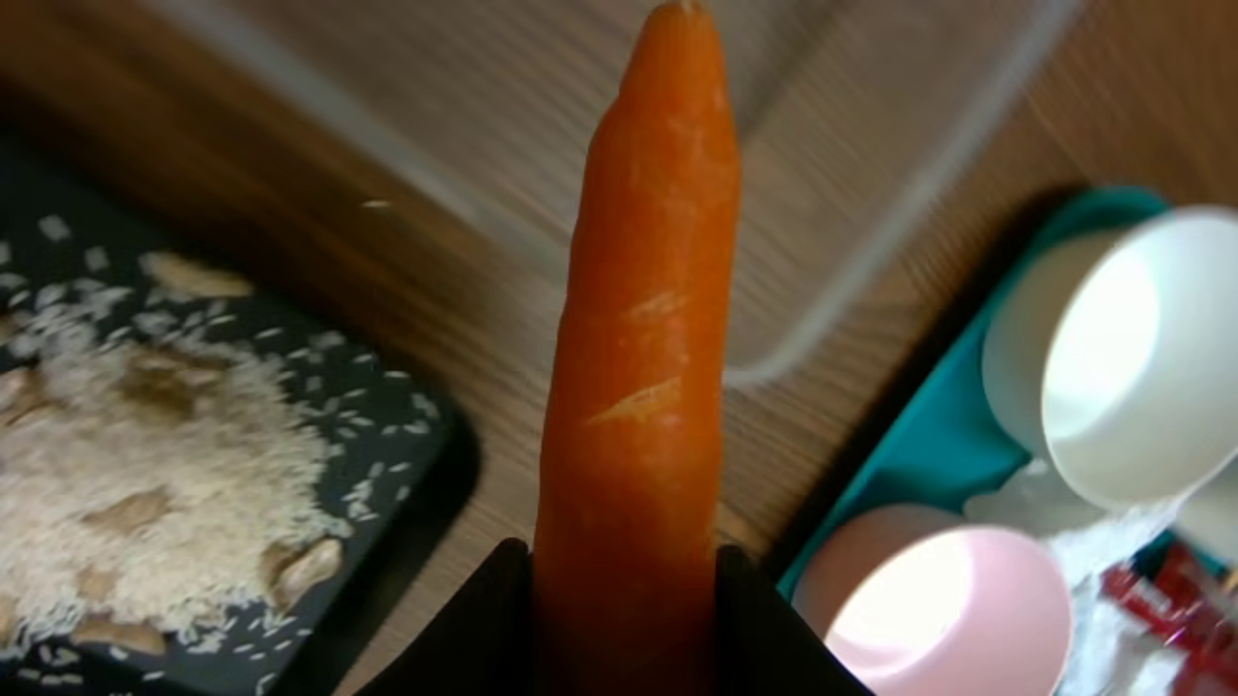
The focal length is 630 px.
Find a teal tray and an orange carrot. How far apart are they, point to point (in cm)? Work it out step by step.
Teal tray: at (943, 457), depth ≈ 28.8 cm
Orange carrot: at (633, 412), depth ≈ 7.8 cm
Difference across the image ≈ 15.3 cm
Depth difference = 28.8 − 7.8 = 21.0 cm
Distance = √(difference across the image² + depth difference²) = √(15.3² + 21.0²) = 26.0 cm
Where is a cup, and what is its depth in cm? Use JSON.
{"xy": [1111, 341], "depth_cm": 29.1}
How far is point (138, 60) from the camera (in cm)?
18.7
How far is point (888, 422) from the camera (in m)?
0.28
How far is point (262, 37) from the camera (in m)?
0.19
